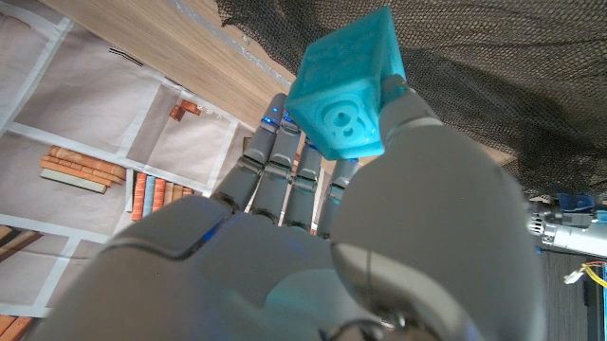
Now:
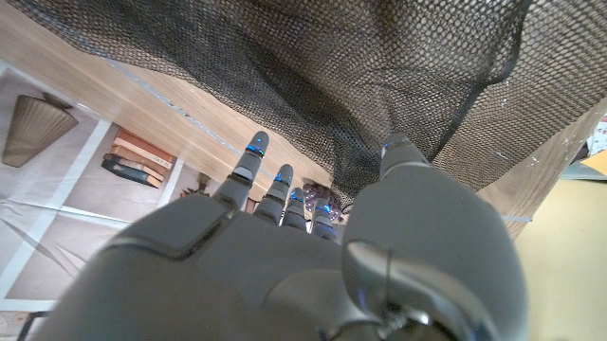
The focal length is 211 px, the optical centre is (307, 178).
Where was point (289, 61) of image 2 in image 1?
[489, 70]
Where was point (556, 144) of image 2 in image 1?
out of view
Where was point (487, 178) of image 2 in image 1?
out of view
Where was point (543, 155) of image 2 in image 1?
out of view
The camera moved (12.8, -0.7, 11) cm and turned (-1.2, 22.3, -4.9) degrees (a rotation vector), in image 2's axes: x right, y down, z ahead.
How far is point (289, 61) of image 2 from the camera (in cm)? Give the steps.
Same point in image 1: (489, 70)
Lens distortion: small, but non-square pixels can throw off triangulation
Depth ≈ 19.5 cm
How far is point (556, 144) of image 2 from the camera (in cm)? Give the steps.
Same point in image 1: out of view, so can't triangulate
Depth ≈ 20.3 cm
